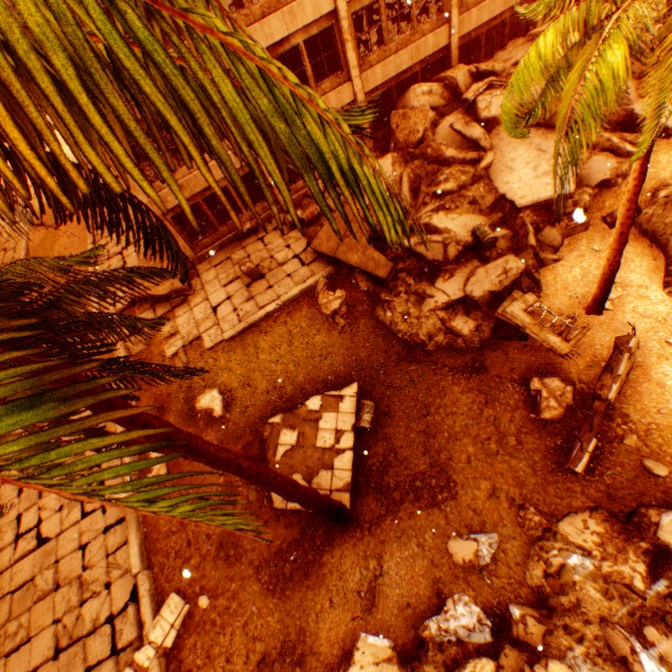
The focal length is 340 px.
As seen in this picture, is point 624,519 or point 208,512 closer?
point 208,512

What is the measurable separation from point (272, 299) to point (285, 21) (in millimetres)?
9679

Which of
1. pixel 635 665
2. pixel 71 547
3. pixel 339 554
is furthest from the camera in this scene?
pixel 71 547

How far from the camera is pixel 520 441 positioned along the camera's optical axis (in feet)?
28.7

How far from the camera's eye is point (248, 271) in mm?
13781

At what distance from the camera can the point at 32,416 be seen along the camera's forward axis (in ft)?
5.93

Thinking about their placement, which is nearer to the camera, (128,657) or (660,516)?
(660,516)

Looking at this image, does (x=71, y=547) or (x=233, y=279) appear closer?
(x=71, y=547)

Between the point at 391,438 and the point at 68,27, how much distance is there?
32.6ft

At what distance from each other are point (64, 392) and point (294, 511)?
8.74m

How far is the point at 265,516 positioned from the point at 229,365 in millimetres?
5286

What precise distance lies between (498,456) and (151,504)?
8743 mm

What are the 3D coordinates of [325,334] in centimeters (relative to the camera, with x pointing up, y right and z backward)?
(5, -36, -1203)

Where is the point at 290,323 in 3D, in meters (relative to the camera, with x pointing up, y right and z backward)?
(0.45, -1.69, -12.68)

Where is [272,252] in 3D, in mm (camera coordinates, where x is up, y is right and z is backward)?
(3677, -2803, -15035)

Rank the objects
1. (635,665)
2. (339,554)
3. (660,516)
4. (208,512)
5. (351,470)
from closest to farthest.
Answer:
(208,512) → (635,665) → (660,516) → (339,554) → (351,470)

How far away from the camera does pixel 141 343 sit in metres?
14.8

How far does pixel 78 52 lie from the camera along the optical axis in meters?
1.41

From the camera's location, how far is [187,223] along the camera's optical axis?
17877 millimetres

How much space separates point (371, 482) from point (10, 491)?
1389cm

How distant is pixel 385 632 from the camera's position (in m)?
7.39

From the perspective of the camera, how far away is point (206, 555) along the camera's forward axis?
9.64 metres

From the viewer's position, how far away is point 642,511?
7.15 meters
